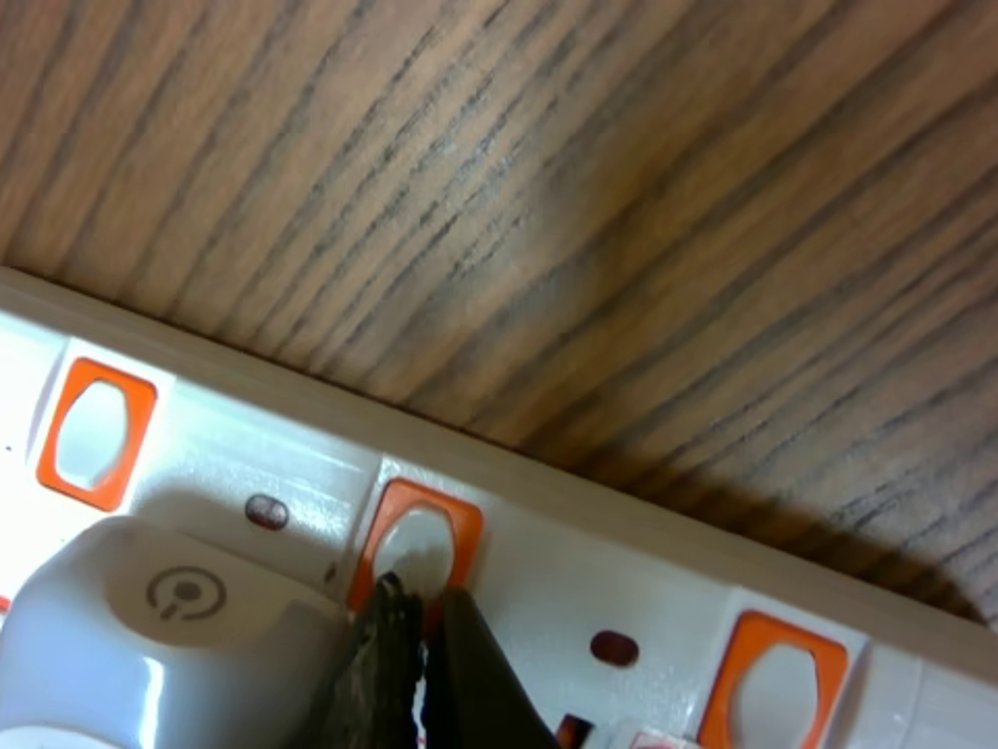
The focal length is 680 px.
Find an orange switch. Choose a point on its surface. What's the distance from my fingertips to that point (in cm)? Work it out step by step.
Where the fingertips would meet: pixel (435, 619), depth ≈ 9.5 cm
Orange switch: pixel (107, 398), depth ≈ 10.5 cm
Forward = object depth - fingertip depth = 10.5 - 9.5 = 1.0 cm
Right of the fingertips ≈ -5.1 cm
Down from the fingertips ≈ -3.1 cm
Straight-line distance = sqrt(forward^2 + right^2 + down^2) = sqrt(1.0^2 + (-5.1)^2 + (-3.1)^2) = 6.1 cm
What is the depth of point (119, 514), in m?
0.10
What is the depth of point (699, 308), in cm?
10.2
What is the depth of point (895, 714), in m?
0.09
